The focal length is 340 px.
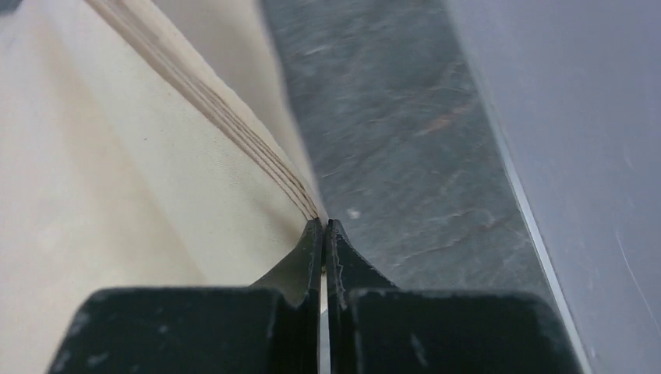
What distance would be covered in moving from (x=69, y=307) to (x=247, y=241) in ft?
0.457

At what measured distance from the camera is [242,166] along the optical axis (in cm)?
24.4

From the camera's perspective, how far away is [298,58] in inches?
11.67

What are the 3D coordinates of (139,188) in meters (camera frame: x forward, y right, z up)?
(0.254, -0.144, 0.000)

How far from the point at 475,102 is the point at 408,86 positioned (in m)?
0.067

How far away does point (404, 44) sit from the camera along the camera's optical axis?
31.1 centimetres

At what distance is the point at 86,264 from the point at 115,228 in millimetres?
33

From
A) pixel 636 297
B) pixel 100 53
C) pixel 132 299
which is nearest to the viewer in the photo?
pixel 132 299

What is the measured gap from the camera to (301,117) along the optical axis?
29.1 cm

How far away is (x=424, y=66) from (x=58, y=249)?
1.102 ft

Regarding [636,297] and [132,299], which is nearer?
[132,299]

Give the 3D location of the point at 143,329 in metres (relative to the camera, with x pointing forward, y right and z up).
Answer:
(0.031, -0.017, -0.013)

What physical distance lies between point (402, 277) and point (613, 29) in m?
0.313

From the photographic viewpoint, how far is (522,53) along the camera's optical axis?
0.314 meters

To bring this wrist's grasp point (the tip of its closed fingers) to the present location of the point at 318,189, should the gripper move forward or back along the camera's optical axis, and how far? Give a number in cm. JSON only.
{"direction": "forward", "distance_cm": 13.7}

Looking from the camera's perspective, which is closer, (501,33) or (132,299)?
(132,299)

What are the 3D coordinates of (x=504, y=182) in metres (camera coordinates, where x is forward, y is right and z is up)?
(0.308, 0.162, 0.005)

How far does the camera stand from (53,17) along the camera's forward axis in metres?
0.245

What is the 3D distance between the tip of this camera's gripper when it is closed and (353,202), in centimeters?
14.1

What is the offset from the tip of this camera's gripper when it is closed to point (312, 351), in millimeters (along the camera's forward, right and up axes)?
(-88, -1, -13)

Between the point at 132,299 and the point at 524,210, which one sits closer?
the point at 132,299

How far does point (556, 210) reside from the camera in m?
0.303

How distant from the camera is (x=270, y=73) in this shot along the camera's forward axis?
28.5 centimetres

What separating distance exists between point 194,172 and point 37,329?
160 mm

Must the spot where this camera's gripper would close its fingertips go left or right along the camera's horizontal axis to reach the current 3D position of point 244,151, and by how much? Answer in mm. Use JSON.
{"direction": "left", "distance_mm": 59}

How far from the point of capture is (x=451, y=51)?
12.45 inches

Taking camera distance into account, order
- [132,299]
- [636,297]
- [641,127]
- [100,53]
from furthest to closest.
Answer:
[641,127], [636,297], [100,53], [132,299]
